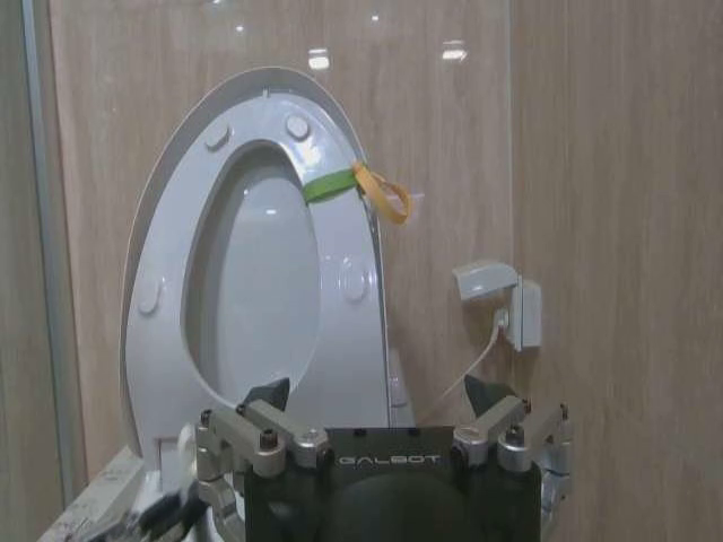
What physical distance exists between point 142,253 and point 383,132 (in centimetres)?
56.0

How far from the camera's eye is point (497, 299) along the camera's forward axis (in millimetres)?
894

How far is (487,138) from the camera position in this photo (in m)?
0.886

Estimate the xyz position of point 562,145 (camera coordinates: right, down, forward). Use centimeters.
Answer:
(34.7, -17.0, 63.9)

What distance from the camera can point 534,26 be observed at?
2.402 feet

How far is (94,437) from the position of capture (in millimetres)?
948

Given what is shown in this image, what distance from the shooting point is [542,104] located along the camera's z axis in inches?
27.91

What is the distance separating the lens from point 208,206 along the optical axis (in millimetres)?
610

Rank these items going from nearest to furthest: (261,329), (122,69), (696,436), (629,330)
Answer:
(696,436) → (629,330) → (261,329) → (122,69)

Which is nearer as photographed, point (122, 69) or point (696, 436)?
point (696, 436)

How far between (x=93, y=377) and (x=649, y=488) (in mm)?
1163

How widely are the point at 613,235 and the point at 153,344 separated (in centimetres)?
67.8

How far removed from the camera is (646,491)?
0.464 m

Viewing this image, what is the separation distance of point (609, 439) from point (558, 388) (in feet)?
0.474

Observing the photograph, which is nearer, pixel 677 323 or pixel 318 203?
pixel 677 323

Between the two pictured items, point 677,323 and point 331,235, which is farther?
point 331,235

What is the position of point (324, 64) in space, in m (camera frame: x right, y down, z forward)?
(-0.091, -0.385, 0.899)

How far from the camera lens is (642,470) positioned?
18.46 inches

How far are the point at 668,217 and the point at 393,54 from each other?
0.649m

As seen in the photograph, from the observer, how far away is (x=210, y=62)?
91.4cm

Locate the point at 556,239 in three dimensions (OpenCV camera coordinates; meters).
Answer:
(0.352, -0.049, 0.668)

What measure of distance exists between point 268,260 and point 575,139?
52.2 cm

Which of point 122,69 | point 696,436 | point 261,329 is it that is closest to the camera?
point 696,436
